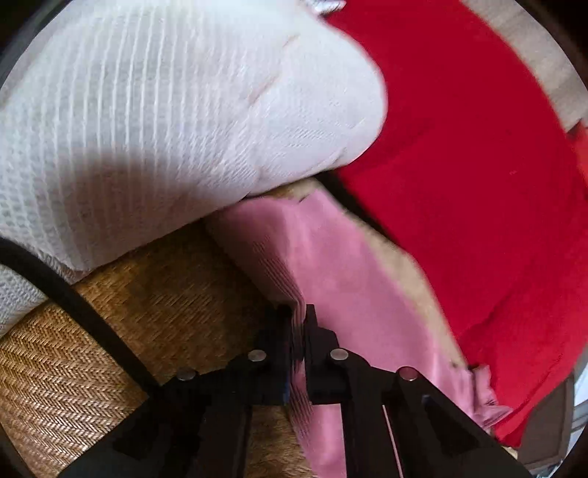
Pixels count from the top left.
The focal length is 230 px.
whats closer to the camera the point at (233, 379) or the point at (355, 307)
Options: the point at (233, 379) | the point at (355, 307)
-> the point at (233, 379)
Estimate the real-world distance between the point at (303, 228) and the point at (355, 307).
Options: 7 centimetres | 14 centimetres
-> 7 centimetres
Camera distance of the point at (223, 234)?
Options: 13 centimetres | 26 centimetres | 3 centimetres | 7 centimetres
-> 13 centimetres
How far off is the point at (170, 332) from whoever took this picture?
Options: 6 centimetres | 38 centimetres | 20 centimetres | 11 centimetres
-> 11 centimetres
